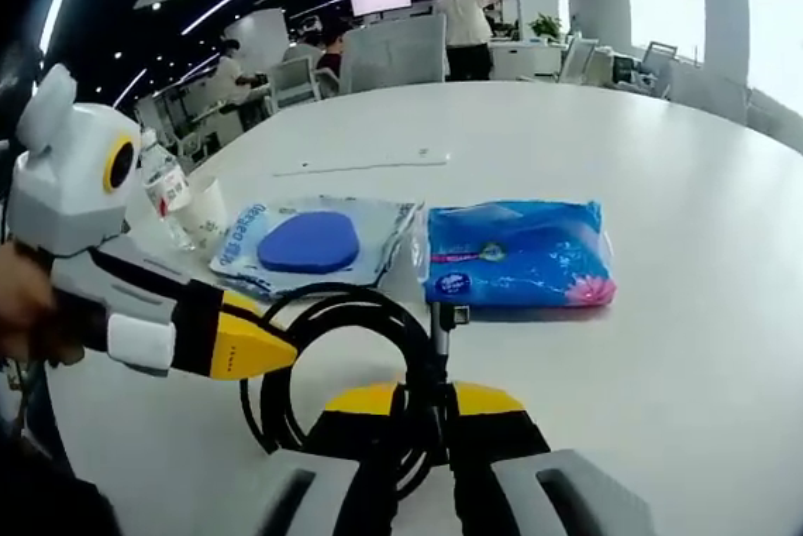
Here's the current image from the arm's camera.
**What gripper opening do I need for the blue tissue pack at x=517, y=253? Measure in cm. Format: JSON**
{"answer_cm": 7.5}

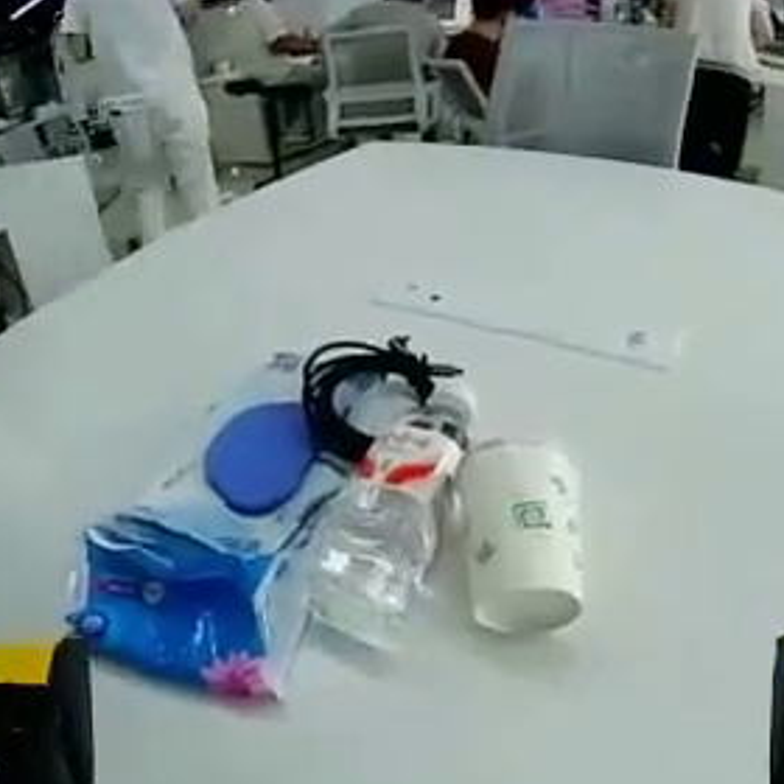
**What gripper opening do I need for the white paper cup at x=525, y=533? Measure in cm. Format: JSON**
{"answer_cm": 5.7}

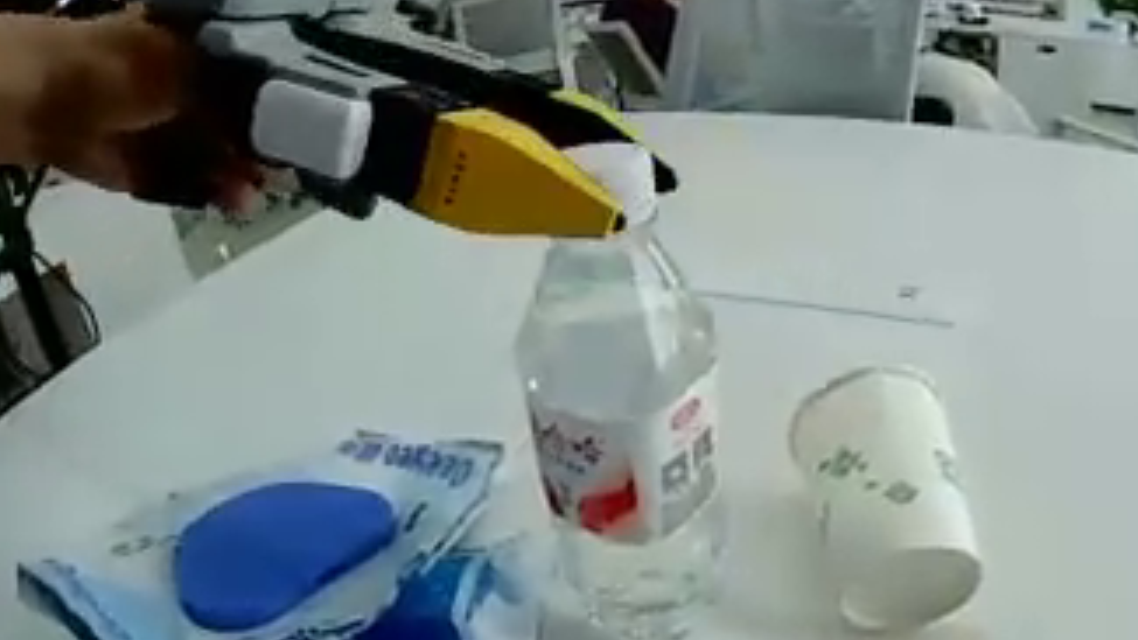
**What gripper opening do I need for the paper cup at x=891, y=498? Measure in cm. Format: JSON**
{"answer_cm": 5.5}

